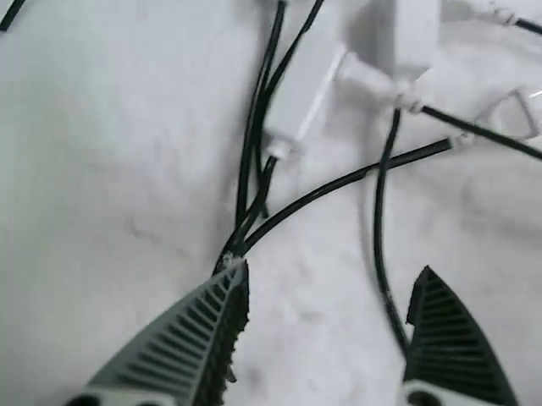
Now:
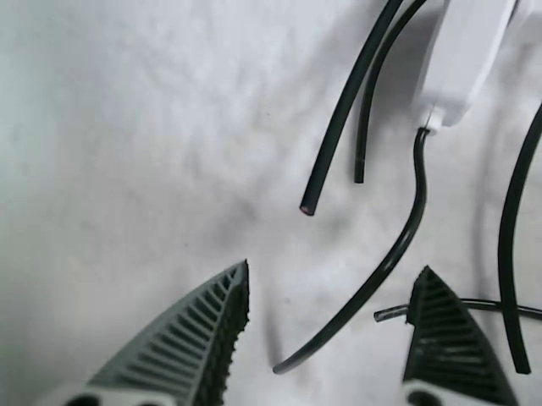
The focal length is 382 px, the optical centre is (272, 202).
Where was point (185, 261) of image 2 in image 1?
[135, 311]
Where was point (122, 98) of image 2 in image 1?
[62, 187]
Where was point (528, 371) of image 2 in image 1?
hidden
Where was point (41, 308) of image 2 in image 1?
[24, 373]
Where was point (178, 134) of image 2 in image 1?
[112, 207]
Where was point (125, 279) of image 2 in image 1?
[89, 335]
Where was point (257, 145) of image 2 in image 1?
[176, 204]
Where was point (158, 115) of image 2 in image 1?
[93, 195]
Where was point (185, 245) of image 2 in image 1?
[133, 298]
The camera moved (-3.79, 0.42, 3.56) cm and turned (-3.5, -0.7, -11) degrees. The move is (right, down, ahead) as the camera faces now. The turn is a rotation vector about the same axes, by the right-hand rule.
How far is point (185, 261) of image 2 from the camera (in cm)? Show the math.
In image 1: (135, 311)
Lens distortion: small
With the camera's turn undone = (135, 311) rotated by (3.5, 0.7, 11) degrees = (126, 259)
Parallax in x = 126 - 185 = -59 px
Pixels from centre = 126 - 272 = -146 px
Depth = (focal length · move right - pixels from centre · move ahead) / parallax = (382 · (-3.79) - (-146) · 3.56) / (-59) = (-1447.78 - (-519.76)) / (-59) = -928.02 / (-59) = 15.7 cm
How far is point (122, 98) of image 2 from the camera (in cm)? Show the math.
In image 1: (62, 187)
Lens distortion: small
With the camera's turn undone = (62, 187) rotated by (3.5, 0.7, 11) degrees = (75, 124)
Parallax in x = 75 - 122 = -47 px
Pixels from centre = 75 - 272 = -197 px
Depth = (focal length · move right - pixels from centre · move ahead) / parallax = (382 · (-3.79) - (-197) · 3.56) / (-47) = (-1447.78 - (-701.32)) / (-47) = -746.46 / (-47) = 15.9 cm
